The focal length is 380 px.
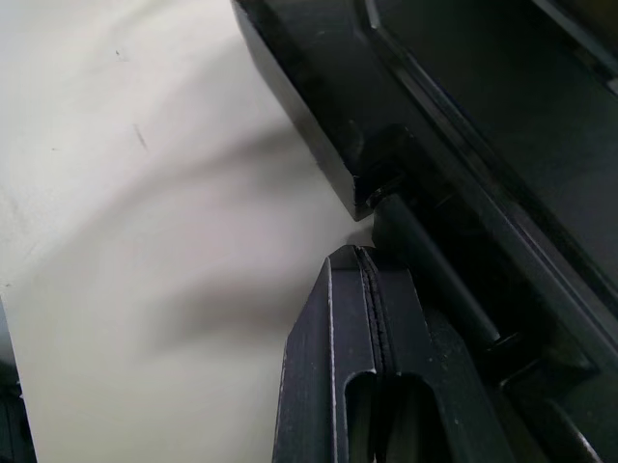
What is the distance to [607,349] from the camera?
0.201 ft

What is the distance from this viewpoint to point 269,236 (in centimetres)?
10.6

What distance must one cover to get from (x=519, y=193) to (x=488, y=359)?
0.101 feet

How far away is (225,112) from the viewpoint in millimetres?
123

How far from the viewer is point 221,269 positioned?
0.341ft

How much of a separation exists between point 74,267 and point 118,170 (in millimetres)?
33

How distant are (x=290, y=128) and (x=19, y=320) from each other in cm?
9.6

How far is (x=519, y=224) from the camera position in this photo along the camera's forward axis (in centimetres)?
6.8

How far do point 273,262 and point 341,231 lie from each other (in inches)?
0.79

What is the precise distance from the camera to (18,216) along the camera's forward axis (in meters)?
0.12

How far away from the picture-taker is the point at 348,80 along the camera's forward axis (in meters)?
0.08

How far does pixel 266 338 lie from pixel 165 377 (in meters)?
0.03

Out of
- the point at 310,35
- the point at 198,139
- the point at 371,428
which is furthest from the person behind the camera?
the point at 198,139

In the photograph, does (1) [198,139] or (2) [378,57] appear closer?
(2) [378,57]

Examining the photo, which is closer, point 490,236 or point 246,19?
point 490,236

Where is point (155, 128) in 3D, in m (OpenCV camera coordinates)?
(-0.049, -0.034, 0.125)

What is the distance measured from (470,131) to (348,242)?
0.135ft

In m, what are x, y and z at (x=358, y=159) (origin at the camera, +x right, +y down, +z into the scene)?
(0.011, -0.015, 0.079)

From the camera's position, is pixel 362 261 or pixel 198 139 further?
pixel 198 139

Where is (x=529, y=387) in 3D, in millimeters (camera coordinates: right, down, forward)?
(39, 27, 65)

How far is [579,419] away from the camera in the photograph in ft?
0.20

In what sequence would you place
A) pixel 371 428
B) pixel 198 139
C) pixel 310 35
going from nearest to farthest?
pixel 371 428 < pixel 310 35 < pixel 198 139

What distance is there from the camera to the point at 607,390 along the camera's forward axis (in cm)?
6.1
